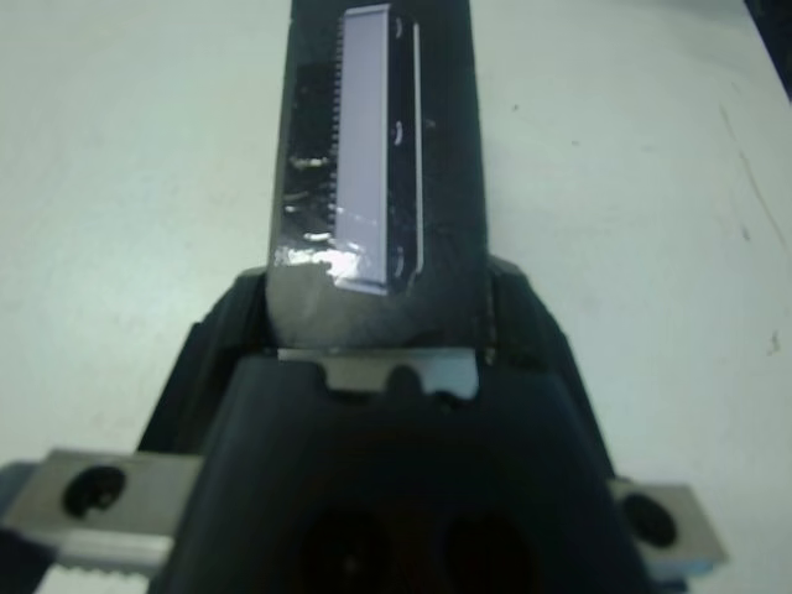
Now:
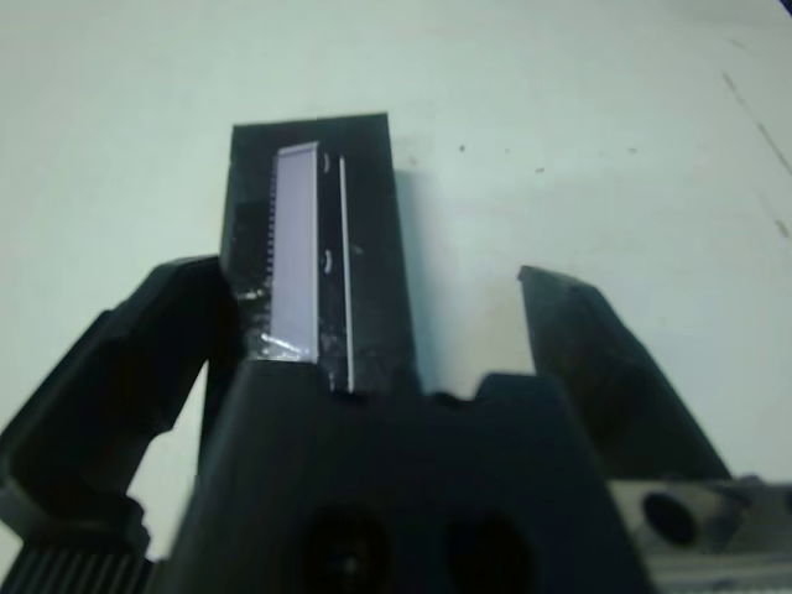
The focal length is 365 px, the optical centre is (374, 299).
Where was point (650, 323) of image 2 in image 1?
[637, 282]
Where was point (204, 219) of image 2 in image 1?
[260, 112]
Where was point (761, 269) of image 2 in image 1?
[723, 259]
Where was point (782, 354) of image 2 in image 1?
[730, 325]
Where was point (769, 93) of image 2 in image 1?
[750, 127]
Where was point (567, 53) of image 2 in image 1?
[601, 53]
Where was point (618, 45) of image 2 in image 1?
[641, 57]
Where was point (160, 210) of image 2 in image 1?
[213, 93]
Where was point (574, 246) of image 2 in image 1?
[588, 211]
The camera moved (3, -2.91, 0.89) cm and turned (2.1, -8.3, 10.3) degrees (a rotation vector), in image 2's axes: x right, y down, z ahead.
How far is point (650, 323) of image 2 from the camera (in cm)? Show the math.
Same point in image 1: (637, 282)
Lens distortion: small
Corrected for the turn = (637, 282) rotated by (-2.1, 8.3, -10.3) degrees = (718, 236)
Shift in y = 236 - 323 = -87 px
Pixels from centre = 236 - 299 = -63 px
Depth = (focal length * move down - pixels from centre * move ahead) / shift = (365 * (-2.91) - (-63) * 0.89) / (-87) = (-1062.15 - (-56.07)) / (-87) = -1006.08 / (-87) = 11.6 cm
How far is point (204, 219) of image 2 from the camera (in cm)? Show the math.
Same point in image 1: (260, 112)
Lens distortion: small
Corrected for the turn = (260, 112) rotated by (-2.1, 8.3, -10.3) degrees = (289, 153)
Shift in x = 289 - 204 = 85 px
Pixels from centre = 289 - 374 = -85 px
Depth = (focal length * move right - pixels from centre * move ahead) / shift = (365 * 3 - (-85) * 0.89) / 85 = (1095 - (-75.65)) / 85 = 1170.65 / 85 = 13.8 cm
